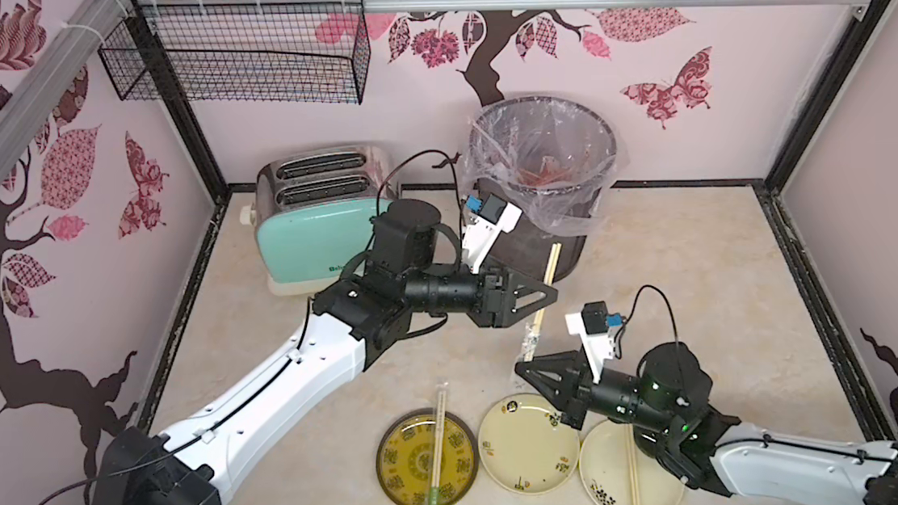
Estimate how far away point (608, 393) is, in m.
0.70
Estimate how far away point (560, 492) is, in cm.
83.7
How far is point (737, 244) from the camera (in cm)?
114.5
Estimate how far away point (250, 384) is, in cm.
48.6
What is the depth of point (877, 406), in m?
0.98
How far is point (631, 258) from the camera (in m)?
1.13
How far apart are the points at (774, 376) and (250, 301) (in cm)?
90.9
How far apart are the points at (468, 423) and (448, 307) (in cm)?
32.5
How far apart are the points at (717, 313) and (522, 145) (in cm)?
45.9
